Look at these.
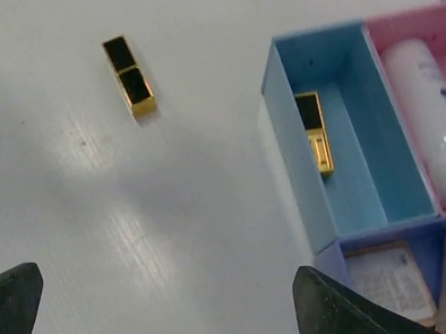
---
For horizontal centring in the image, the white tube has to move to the left.
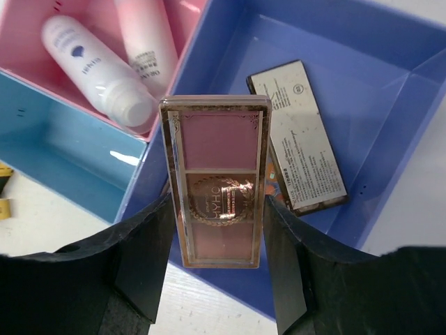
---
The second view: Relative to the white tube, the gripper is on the right.
